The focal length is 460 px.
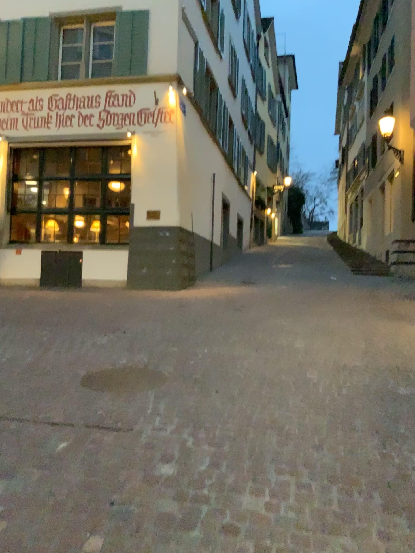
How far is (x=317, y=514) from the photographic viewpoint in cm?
209

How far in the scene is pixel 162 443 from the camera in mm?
2723

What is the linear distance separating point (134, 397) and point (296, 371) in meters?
1.62

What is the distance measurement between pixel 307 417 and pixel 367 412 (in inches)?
19.2

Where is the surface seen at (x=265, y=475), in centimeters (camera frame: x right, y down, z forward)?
(31, 107, 239)

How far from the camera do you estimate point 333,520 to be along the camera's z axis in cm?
206

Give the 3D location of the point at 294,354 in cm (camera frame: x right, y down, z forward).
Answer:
(93, 89, 489)

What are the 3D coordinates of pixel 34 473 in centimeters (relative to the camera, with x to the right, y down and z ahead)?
(-88, 104, 235)

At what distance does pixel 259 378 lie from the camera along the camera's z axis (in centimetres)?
403

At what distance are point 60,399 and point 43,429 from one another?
53 cm

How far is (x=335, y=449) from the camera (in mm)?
2717

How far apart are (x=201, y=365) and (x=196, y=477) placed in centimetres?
197

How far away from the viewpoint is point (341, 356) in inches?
195

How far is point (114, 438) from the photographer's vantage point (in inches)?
109

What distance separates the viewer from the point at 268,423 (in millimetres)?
3053

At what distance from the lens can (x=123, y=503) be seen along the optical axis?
213 cm
